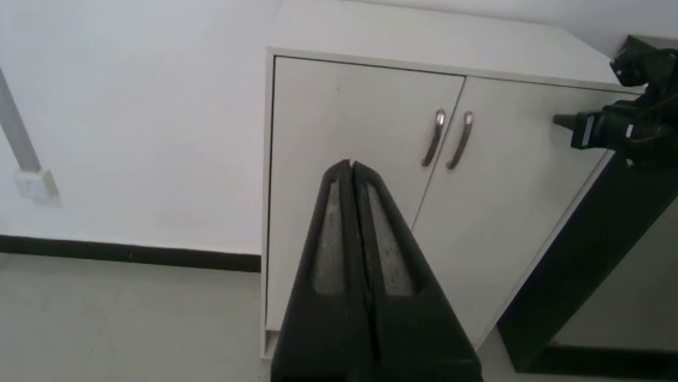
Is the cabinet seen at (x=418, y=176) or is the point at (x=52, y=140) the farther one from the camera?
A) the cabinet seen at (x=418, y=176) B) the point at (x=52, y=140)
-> B
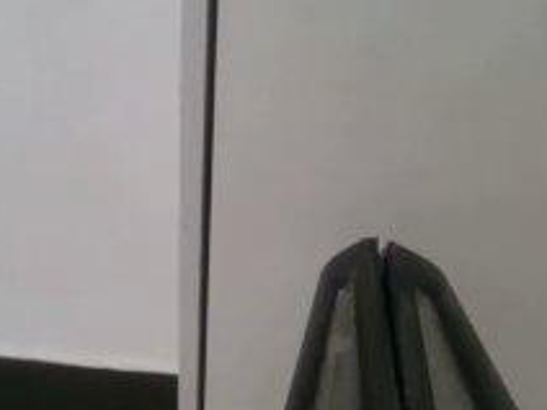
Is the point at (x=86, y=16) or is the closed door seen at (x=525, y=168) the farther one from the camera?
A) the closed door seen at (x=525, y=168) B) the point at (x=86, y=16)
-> B
